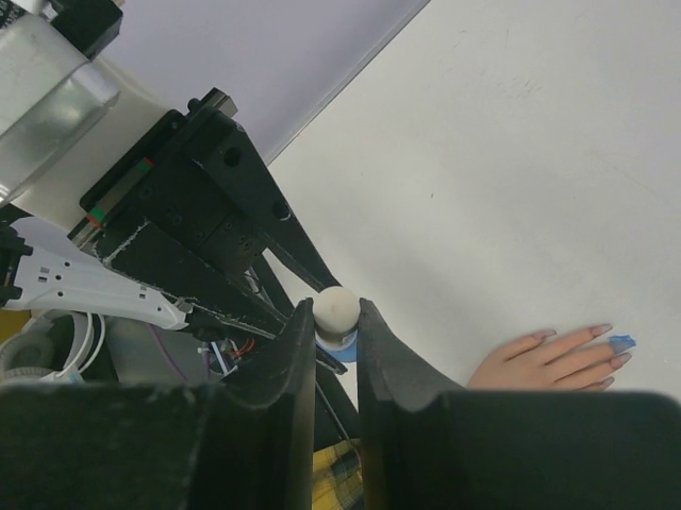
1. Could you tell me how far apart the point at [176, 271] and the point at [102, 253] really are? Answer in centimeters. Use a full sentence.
The 3D distance between the point at [176, 271] and the point at [102, 253] comes to 2.7 centimetres.
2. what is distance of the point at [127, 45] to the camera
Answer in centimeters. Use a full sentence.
In camera coordinates, the point at [127, 45] has a depth of 60.2 centimetres.
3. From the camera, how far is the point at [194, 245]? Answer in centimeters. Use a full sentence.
Looking through the camera, the point at [194, 245] is about 17.9 centimetres away.
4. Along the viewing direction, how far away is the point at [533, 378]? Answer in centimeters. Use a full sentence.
The distance between the lens and the point at [533, 378] is 44.2 centimetres.
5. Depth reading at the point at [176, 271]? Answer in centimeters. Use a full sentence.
From the lens, the point at [176, 271] is about 15.9 centimetres away.
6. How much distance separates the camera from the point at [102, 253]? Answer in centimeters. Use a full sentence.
Relative to the camera, the point at [102, 253] sits at a depth of 13.8 centimetres.
